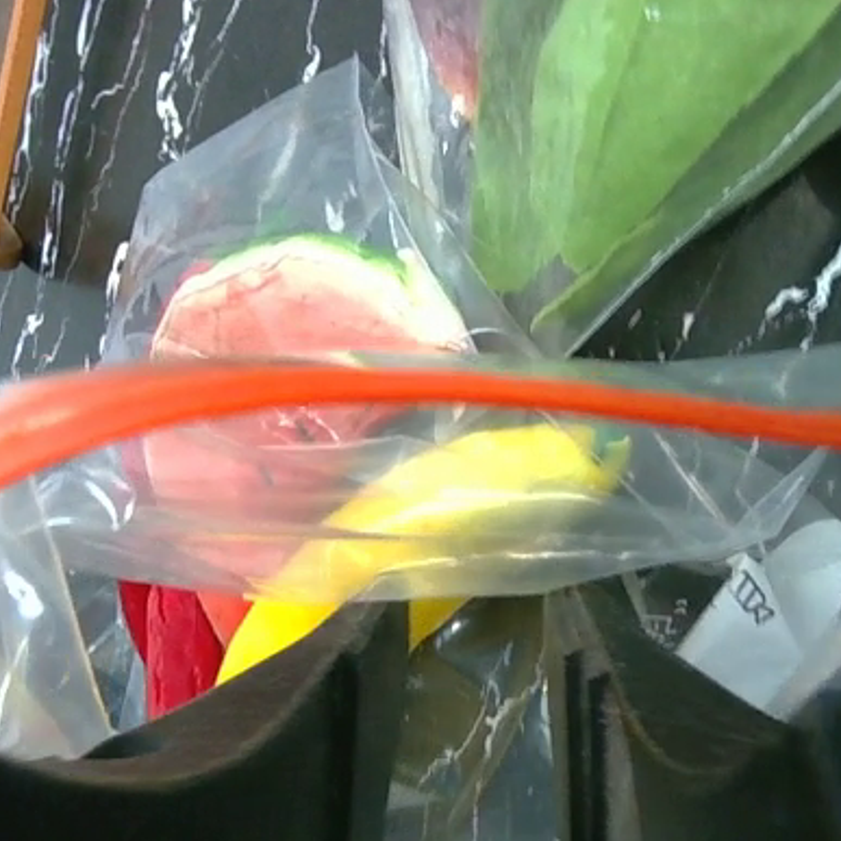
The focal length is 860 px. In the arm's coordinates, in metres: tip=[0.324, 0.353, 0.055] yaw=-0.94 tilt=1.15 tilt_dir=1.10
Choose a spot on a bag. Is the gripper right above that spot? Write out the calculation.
Bag: at (581, 116)
Where the gripper would land: (510, 583)
Gap right in the image ≈ 0.025 m
Gap up in the image ≈ 0.076 m
Image right, in the arm's axes = (cos(yaw), sin(yaw)) = (cos(-0.94), sin(-0.94)) = (0.590, -0.808)
Image up, in the arm's axes = (-sin(yaw), cos(yaw)) = (0.808, 0.590)
Move = gap right × image right + gap up × image up = 0.025 × (0.590, -0.808) + 0.076 × (0.808, 0.590) = (0.076, 0.025) m
Goal = tip + move = (0.324, 0.353) + (0.076, 0.025) = (0.400, 0.378) m
Distance to move = √(0.076² + 0.025²) = 0.080 m
Lined up (within 0.02 m)? 0.080 ≥ 0.02, so no
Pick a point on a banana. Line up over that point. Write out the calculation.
Banana: at (537, 470)
Where the gripper would land: (510, 583)
Gap right in the image ≈ 0.006 m
Gap up in the image ≈ 0.020 m
Image right, in the arm's axes = (cos(yaw), sin(yaw)) = (cos(-0.94), sin(-0.94)) = (0.590, -0.808)
Image up, in the arm's axes = (-sin(yaw), cos(yaw)) = (0.808, 0.590)
Move = gap right × image right + gap up × image up = 0.006 × (0.590, -0.808) + 0.020 × (0.808, 0.590) = (0.020, 0.007) m
Goal = tip + move = (0.324, 0.353) + (0.020, 0.007) = (0.344, 0.360) m
Distance to move = √(0.020² + 0.007²) = 0.021 m
Lined up already (within 0.02 m)? 0.021 ≥ 0.02, so no
